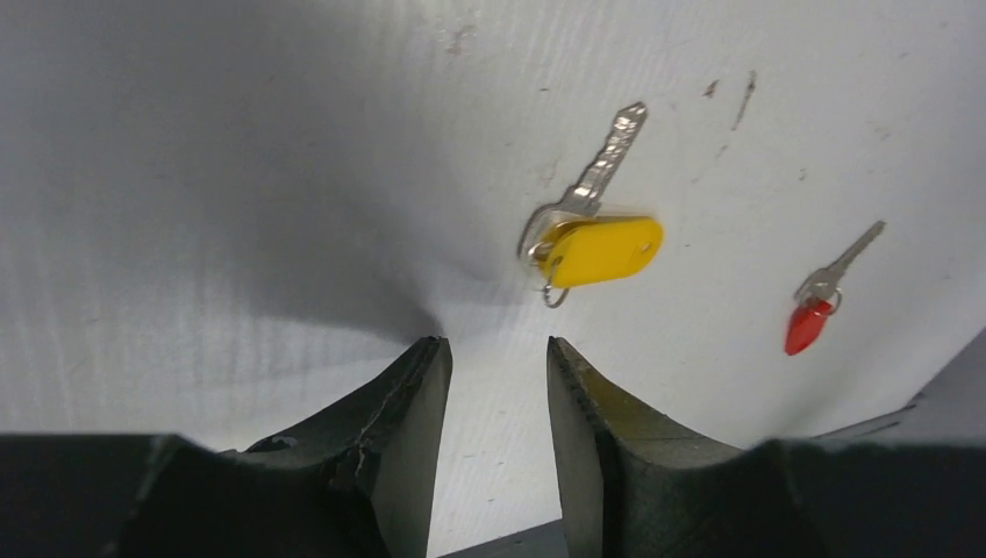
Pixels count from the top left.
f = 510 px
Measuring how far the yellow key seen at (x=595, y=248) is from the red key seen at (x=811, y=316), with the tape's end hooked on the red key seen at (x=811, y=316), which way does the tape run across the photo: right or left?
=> left
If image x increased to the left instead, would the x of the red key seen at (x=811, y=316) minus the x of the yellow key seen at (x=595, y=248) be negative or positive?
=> negative
